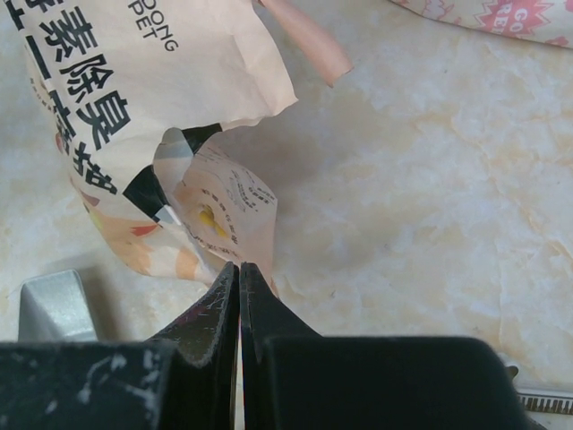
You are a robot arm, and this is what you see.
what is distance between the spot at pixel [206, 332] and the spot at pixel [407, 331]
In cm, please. roughly 29.2 centimeters
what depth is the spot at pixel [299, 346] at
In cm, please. roughly 3.4 centimeters
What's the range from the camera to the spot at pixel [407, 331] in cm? roughly 33.7 centimeters
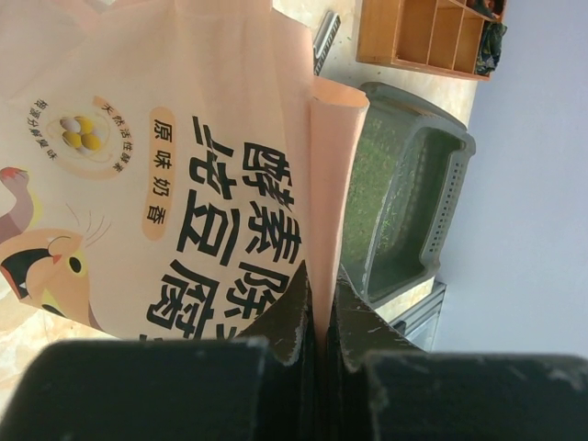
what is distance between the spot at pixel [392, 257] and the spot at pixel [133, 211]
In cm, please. roughly 51.6 centimeters
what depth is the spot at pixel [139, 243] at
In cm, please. roughly 19.9 centimeters
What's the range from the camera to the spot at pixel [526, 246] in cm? roughly 81.7 centimeters
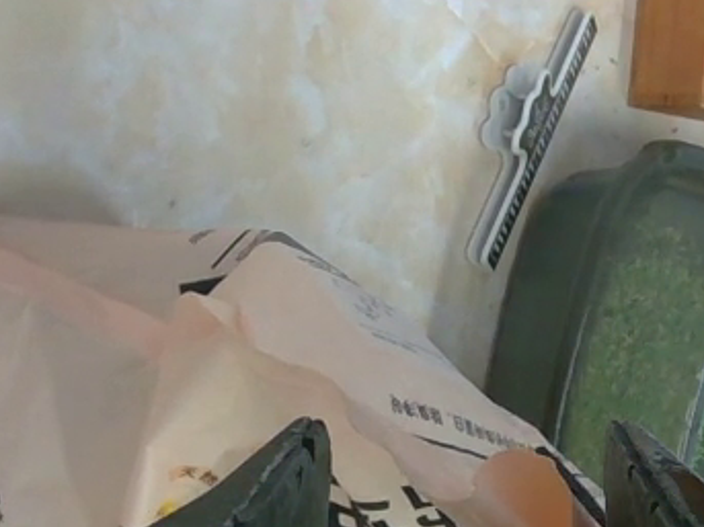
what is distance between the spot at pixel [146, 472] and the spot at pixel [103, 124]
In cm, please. roughly 14.9 centimeters
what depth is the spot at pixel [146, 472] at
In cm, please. roughly 21.1 centimeters
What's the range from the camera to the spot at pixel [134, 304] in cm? roughly 22.4 centimeters
